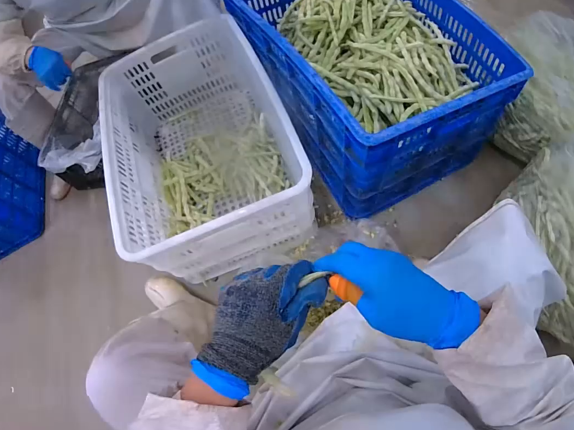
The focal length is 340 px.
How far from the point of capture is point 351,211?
858 mm

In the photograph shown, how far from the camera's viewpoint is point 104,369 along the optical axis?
40.1cm

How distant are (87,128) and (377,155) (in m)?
1.037

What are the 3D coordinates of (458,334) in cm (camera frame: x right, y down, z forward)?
(14.6, 9.4, 24.2)

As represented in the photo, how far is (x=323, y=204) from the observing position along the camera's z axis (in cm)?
92.5

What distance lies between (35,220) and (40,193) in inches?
5.43

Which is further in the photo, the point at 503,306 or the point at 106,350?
the point at 106,350

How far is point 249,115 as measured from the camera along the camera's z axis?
3.471 ft

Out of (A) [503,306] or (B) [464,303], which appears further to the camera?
(B) [464,303]

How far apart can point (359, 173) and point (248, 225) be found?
0.243m

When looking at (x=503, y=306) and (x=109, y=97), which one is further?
(x=109, y=97)

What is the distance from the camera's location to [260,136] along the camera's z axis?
923 millimetres

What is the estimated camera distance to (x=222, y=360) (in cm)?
27.7

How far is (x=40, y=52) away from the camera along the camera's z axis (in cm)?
64.7

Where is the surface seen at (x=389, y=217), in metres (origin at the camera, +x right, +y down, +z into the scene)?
(0.278, 0.003, 0.888)

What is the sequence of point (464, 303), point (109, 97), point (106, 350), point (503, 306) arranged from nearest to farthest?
point (503, 306), point (464, 303), point (106, 350), point (109, 97)

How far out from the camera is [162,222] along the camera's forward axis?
2.917 feet

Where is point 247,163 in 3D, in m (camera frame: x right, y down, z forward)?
(-0.109, -0.144, 0.933)

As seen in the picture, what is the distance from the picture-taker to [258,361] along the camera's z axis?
283 millimetres

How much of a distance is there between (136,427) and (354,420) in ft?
0.695

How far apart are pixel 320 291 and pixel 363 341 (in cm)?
23.4

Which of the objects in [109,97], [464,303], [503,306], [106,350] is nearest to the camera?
[503,306]

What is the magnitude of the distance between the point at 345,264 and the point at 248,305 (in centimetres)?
9.4
